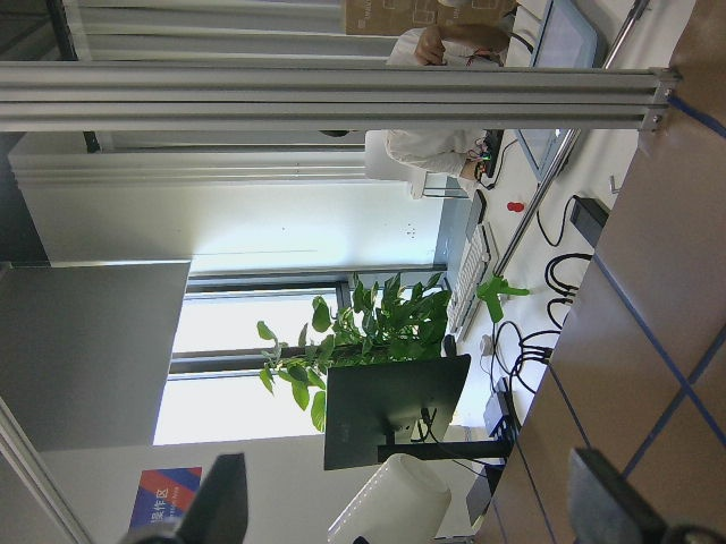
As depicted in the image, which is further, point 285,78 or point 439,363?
point 439,363

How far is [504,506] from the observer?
1.150 m

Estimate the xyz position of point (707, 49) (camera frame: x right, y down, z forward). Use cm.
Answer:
(34.9, -22.8, 53.4)

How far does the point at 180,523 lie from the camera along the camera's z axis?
11.2 centimetres

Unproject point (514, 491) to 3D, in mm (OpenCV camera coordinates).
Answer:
(310, 456, 1096)

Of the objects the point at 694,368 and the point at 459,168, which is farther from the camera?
the point at 459,168

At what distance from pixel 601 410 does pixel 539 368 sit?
28.7cm

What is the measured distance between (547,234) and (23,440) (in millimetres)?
1005

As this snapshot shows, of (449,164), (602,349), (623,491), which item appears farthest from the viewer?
(449,164)

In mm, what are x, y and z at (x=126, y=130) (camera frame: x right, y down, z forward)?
(-240, -142, 529)

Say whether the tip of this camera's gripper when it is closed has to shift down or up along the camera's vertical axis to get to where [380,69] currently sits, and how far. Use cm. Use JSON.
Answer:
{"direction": "up", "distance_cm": 26.4}

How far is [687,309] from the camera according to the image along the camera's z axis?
1.898 feet

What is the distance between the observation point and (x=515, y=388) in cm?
121.9

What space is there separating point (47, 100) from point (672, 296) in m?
0.689

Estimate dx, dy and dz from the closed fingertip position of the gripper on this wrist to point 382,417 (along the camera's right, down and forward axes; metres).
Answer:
(0.029, 0.287, 1.087)

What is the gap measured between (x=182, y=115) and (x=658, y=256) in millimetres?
557

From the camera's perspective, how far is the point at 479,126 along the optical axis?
581mm

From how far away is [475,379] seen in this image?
151.6 centimetres

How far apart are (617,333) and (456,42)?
1115 mm

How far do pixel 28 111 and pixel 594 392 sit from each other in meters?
0.784

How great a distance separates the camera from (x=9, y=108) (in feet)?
1.620

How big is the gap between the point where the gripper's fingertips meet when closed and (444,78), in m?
0.470

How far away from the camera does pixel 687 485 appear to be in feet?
1.934

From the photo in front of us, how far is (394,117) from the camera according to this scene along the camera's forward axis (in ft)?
1.845

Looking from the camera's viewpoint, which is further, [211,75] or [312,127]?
[312,127]

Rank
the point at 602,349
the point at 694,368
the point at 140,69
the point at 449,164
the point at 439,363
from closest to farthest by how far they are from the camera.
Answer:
the point at 140,69, the point at 694,368, the point at 602,349, the point at 439,363, the point at 449,164

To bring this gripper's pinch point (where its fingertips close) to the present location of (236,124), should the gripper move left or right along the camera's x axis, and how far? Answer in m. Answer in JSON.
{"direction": "left", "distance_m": 0.145}
